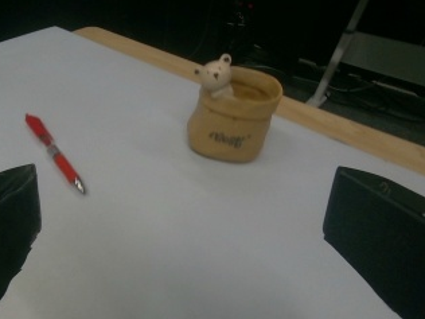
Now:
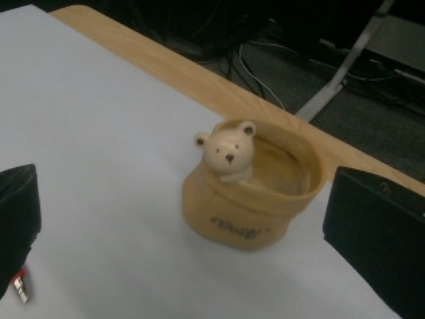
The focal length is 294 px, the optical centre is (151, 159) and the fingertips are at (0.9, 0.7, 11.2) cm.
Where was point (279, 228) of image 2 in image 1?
[257, 134]
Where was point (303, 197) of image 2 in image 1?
[270, 101]
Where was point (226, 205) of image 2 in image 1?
[218, 118]
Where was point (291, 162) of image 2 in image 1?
[261, 95]
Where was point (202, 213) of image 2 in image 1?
[202, 132]
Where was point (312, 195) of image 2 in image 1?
[277, 100]
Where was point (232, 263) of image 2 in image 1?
[227, 170]
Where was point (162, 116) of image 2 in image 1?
[166, 91]
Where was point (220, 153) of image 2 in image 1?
[209, 74]
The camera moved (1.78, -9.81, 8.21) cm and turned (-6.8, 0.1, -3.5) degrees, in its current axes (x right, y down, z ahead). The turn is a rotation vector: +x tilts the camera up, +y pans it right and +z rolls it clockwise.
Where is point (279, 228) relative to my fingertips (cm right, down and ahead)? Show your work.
Same point in image 1: (257, 134)
Lens distortion: small
Corrected for the turn = (257, 134) rotated by (6.8, -0.1, 3.5) degrees = (261, 105)
Parallax in y = 105 - 228 = -123 px
Pixels from centre = 105 - 159 = -54 px
Depth = (focal length * move down - pixels from centre * move ahead) / parallax = (294 * (-9.81) - (-54) * 8.21) / (-123) = (-2884.14 - (-443.34)) / (-123) = -2440.8 / (-123) = 19.8 cm
Right of the camera = (x - centre x) * depth / focal length = (279 - 151) * 19.8 / 294 = 8.6 cm
Down from the camera = (y - centre y) * depth / focal length = (228 - 159) * 19.8 / 294 = 4.6 cm
From the fingertips = (right, down, depth) - fingertips = (8.6, 4.6, 19.8) - (0.9, 0.7, 11.2) = (7.7, 3.9, 8.6) cm
Between the fingers? no
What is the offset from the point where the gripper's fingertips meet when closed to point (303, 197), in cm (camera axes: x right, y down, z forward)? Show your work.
Same point in image 1: (270, 101)
Lens distortion: small
Corrected for the turn = (270, 101) rotated by (6.8, -0.1, 3.5) degrees = (277, 71)
Parallax in y = 71 - 197 = -126 px
Pixels from centre = 71 - 159 = -88 px
Depth = (focal length * move down - pixels from centre * move ahead) / parallax = (294 * (-9.81) - (-88) * 8.21) / (-126) = (-2884.14 - (-722.48)) / (-126) = -2161.66 / (-126) = 17.2 cm
Right of the camera = (x - centre x) * depth / focal length = (303 - 151) * 17.2 / 294 = 8.9 cm
Down from the camera = (y - centre y) * depth / focal length = (197 - 159) * 17.2 / 294 = 2.2 cm
From the fingertips = (right, down, depth) - fingertips = (8.9, 2.2, 17.2) - (0.9, 0.7, 11.2) = (8.0, 1.5, 6.0) cm
Between the fingers? no
